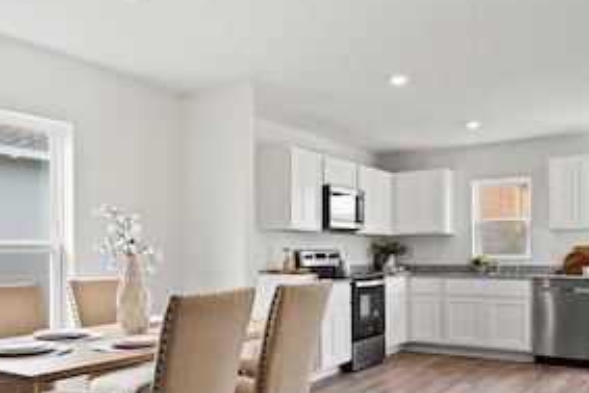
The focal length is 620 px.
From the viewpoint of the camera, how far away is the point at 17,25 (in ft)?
11.4

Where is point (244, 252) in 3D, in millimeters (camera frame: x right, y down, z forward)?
(-376, 420, 4522)

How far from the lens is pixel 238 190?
181 inches

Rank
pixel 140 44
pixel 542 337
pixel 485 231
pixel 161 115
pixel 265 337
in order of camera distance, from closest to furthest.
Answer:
pixel 265 337, pixel 140 44, pixel 161 115, pixel 542 337, pixel 485 231

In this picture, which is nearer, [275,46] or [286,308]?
[286,308]

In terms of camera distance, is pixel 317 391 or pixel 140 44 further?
pixel 317 391

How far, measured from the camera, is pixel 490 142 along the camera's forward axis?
740cm

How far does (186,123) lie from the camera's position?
4920mm

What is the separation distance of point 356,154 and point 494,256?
1.98m

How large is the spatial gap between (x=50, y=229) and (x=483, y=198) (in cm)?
525

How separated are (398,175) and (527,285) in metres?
1.95

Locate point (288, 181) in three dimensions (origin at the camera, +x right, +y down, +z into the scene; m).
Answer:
(-0.07, -0.11, 5.55)

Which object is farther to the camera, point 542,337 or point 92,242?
point 542,337

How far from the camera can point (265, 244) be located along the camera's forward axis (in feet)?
19.3

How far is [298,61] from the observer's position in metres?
4.25

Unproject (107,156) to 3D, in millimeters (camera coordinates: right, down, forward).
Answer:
(-1301, -265, 4253)

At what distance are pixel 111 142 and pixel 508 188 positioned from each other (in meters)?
4.84

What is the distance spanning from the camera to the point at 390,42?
13.0 feet

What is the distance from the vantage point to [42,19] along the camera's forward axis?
11.1 feet

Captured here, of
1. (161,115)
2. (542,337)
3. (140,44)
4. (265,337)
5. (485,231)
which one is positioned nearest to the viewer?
(265,337)

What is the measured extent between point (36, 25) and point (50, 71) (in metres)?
0.48

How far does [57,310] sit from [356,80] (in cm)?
266

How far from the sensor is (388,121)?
615 centimetres
